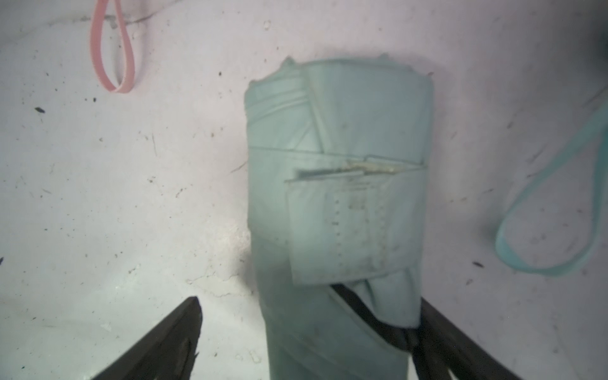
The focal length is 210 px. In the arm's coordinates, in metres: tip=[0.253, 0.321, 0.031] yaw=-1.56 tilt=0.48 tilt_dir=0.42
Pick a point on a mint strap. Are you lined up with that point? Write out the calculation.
Mint strap: at (514, 263)
Spot straight below the gripper: (307, 291)
Gap right in the image: about 0.090 m
Gap up in the image: about 0.021 m
Image right, in the arm's axes = (cos(yaw), sin(yaw)) = (cos(-1.56), sin(-1.56)) = (0.011, -1.000)
Image up, in the arm's axes = (-sin(yaw), cos(yaw)) = (1.000, 0.011)
Move = gap right * image right + gap up * image up = 0.090 * (0.011, -1.000) + 0.021 * (1.000, 0.011) = (0.022, -0.090) m
Target = tip + move = (0.253, 0.321) + (0.022, -0.090) = (0.275, 0.231) m
Length of the move = sqrt(0.022^2 + (-0.090)^2) = 0.093 m
Lined up (within 0.02 m)? 0.093 >= 0.02, so no
